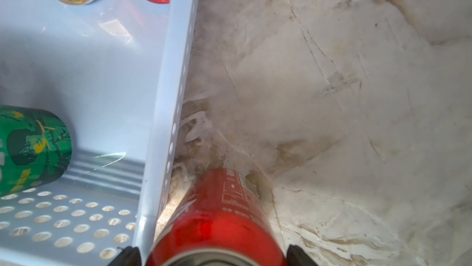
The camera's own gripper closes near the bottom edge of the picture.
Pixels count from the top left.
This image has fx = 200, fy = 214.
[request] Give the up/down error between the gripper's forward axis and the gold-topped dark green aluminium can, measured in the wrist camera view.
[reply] 3.0 cm up
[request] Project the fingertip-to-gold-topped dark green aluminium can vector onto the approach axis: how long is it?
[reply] 4.8 cm
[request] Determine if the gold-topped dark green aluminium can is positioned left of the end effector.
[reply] yep
